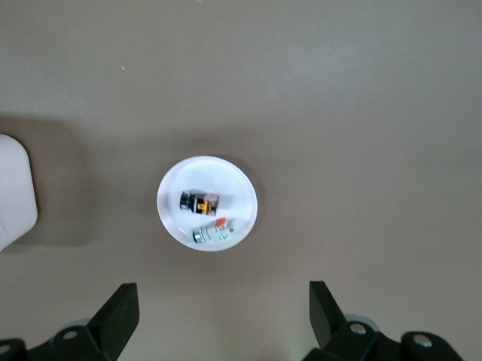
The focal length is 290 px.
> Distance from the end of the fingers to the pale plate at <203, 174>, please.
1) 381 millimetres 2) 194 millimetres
1) 381 millimetres
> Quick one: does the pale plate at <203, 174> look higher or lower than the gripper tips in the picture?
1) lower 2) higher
2) higher
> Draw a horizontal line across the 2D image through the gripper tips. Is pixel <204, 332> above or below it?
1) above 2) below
2) below
